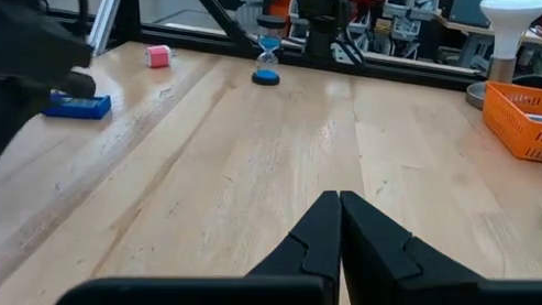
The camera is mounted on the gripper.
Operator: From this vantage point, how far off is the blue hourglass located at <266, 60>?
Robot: 57.1 centimeters
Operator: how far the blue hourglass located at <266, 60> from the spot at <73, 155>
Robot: 31.9 centimeters
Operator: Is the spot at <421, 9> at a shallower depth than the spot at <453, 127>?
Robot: no
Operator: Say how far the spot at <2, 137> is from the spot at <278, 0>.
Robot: 258.5 centimeters
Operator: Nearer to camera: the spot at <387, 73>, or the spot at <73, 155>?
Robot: the spot at <73, 155>
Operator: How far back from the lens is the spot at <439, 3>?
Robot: 200.8 centimeters
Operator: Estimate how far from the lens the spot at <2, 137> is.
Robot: 28.1 centimeters
